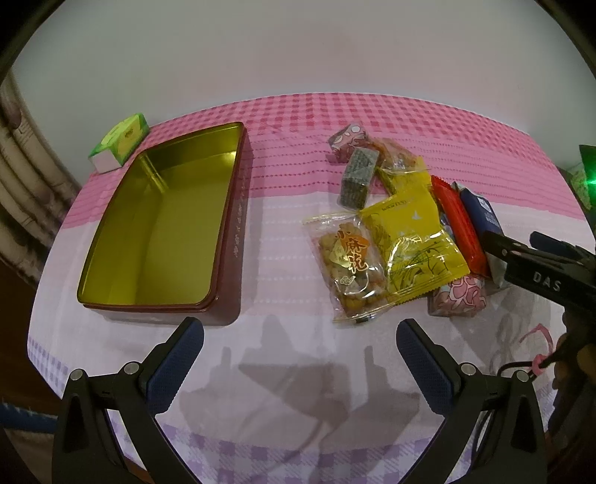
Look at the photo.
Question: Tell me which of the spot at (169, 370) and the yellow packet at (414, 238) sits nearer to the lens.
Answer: the spot at (169, 370)

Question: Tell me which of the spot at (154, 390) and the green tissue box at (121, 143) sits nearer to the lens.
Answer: the spot at (154, 390)

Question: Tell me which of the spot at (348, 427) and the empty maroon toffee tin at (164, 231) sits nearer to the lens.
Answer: the spot at (348, 427)

